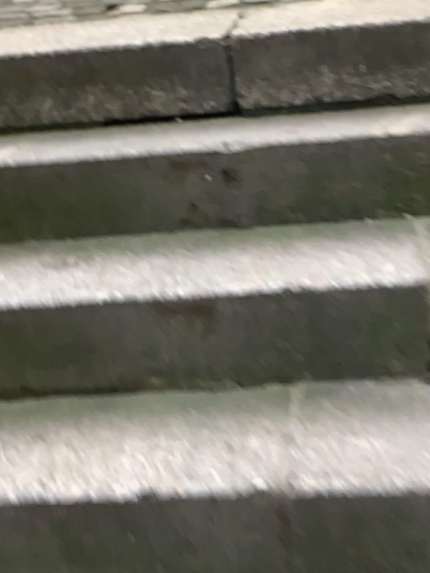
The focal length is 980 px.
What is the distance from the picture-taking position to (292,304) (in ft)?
5.00

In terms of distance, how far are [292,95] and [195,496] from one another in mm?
929

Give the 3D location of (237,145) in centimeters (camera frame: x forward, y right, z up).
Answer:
(176, 4, 26)

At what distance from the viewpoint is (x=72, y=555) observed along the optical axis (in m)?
1.38

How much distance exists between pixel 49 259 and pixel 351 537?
0.79m

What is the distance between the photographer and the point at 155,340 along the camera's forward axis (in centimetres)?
157

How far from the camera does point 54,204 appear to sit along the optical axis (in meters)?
1.84

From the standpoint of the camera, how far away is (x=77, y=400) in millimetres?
1635

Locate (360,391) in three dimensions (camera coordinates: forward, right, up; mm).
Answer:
(1529, 224, -160)

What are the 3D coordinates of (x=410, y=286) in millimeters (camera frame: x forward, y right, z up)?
(1514, 302, 0)

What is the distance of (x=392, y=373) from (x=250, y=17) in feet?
3.39

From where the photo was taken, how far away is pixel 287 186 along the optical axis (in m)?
1.76

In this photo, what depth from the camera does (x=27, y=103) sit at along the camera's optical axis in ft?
6.68

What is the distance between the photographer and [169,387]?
1611 mm

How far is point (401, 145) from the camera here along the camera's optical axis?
1.70m
